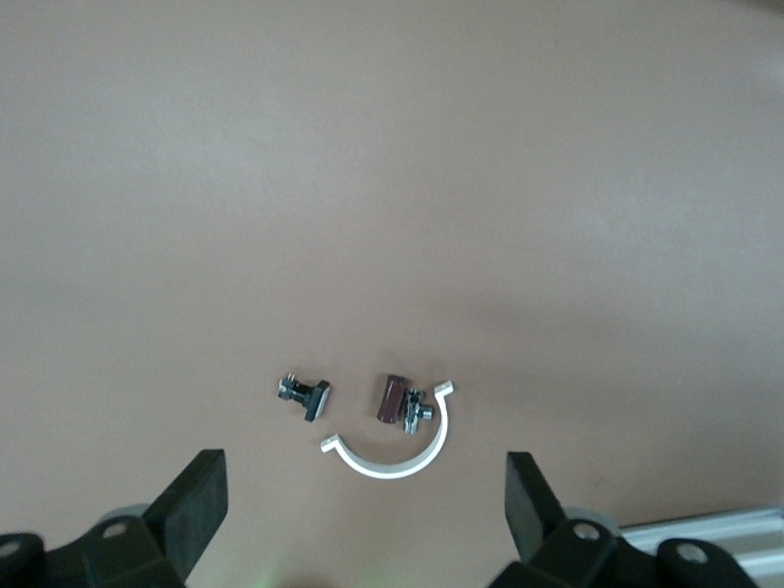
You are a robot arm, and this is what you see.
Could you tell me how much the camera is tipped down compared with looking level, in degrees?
82°
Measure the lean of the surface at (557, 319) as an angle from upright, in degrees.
90°
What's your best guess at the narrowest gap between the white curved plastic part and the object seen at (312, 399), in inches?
1.5 inches
